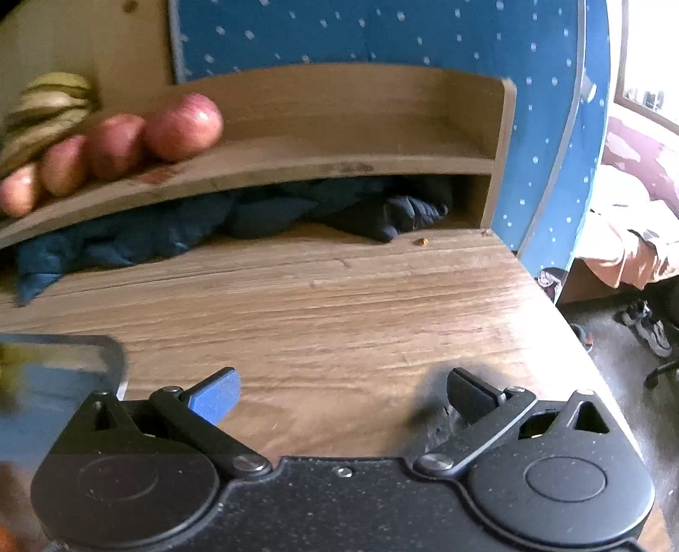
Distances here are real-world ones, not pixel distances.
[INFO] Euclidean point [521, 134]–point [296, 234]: 0.270 m.
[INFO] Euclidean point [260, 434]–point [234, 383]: 0.037 m.
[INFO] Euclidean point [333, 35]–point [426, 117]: 0.131 m.
